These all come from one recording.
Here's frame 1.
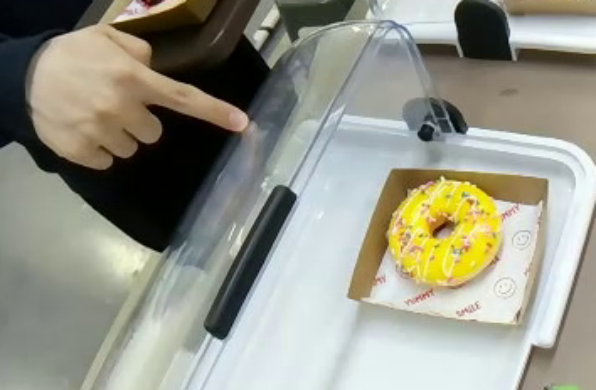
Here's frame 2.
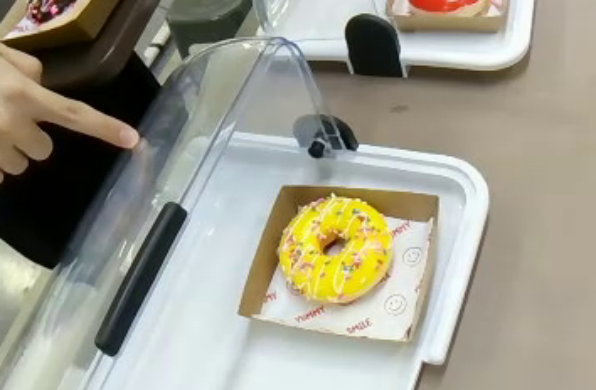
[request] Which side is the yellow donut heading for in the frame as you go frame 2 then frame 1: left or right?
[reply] right
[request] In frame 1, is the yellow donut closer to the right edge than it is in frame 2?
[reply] yes
